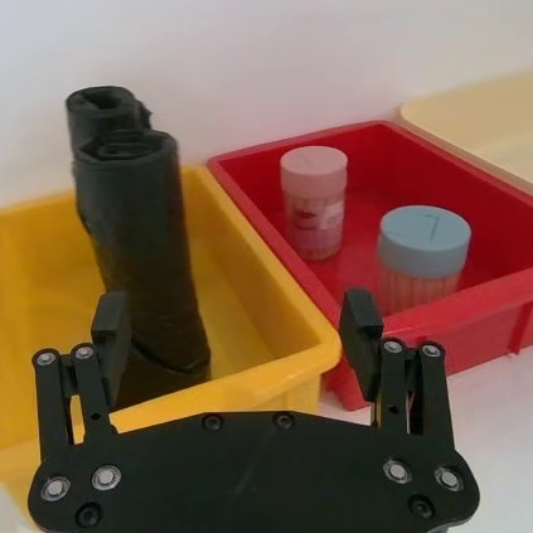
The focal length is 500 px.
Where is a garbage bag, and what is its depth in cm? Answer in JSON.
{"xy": [140, 251], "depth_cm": 23.7}
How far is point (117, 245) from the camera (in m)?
0.235
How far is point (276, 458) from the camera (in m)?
0.106
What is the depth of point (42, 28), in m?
0.338
